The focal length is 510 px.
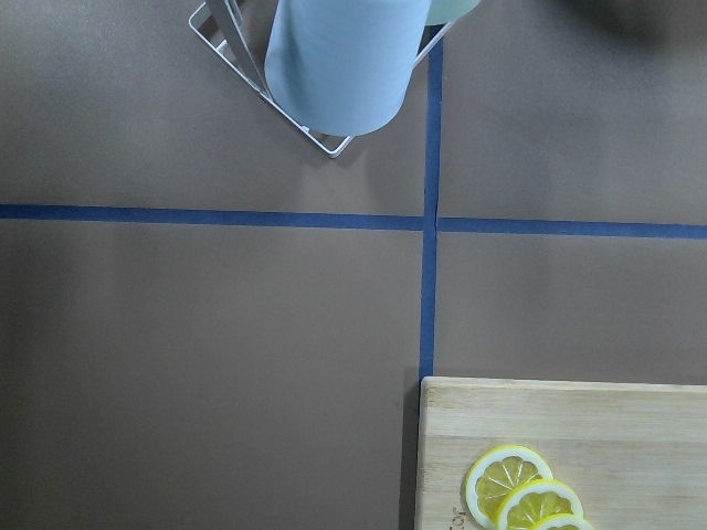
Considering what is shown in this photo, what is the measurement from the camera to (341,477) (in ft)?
1.17

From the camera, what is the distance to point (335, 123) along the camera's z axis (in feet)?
0.82

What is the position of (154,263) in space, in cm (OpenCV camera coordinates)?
(-13.7, -0.3, 35.3)

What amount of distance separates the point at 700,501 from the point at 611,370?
0.10 metres

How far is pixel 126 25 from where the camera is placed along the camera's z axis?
0.35 meters

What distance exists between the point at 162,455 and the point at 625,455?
31.5 cm

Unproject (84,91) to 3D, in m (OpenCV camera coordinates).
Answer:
(-0.184, -0.121, 0.351)

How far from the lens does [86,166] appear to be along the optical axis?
0.35 meters

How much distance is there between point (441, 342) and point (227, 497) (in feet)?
0.60

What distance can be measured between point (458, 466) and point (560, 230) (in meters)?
0.18

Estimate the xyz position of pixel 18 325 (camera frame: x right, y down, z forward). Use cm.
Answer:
(-23.0, 3.9, 35.1)

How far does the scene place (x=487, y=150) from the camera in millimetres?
356

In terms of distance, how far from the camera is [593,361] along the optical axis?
35.9cm

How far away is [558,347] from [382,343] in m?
0.12

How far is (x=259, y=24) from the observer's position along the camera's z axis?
13.86 inches

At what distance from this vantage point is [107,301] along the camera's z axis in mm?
352

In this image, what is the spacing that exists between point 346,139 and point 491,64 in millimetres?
113

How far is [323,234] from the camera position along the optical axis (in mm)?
355
